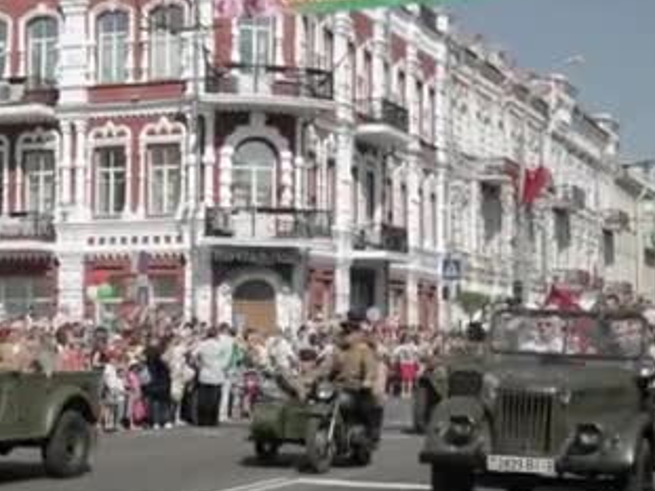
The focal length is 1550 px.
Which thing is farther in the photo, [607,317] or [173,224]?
[173,224]

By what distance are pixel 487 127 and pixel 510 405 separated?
177 ft

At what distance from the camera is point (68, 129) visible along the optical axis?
150ft

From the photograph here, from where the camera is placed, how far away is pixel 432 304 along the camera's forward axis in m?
58.0

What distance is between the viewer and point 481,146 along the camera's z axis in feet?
216

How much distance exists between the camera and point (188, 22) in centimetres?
4452

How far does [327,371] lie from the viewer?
18.6 m

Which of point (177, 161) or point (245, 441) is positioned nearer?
point (245, 441)

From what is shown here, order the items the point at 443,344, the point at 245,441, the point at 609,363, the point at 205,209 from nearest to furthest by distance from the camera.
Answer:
1. the point at 609,363
2. the point at 245,441
3. the point at 443,344
4. the point at 205,209

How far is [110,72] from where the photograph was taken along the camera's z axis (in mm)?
45815

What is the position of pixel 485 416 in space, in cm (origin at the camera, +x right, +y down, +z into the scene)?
(135, 147, 1345)

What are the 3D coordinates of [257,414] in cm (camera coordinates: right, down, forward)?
(-84, 204, 1878)

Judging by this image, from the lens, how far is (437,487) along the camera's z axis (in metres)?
13.6

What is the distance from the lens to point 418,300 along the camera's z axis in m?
55.9

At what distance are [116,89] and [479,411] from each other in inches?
1316

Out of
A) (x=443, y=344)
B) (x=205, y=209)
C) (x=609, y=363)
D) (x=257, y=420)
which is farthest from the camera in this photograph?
(x=205, y=209)

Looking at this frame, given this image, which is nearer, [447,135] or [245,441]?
[245,441]

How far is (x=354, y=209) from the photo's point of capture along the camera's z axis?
49799 mm

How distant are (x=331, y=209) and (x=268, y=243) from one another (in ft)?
15.4

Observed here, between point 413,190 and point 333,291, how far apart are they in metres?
8.99

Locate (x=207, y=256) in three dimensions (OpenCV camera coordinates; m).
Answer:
(-3.39, 0.30, 43.78)

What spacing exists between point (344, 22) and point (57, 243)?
1119 centimetres

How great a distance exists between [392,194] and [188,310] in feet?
39.0
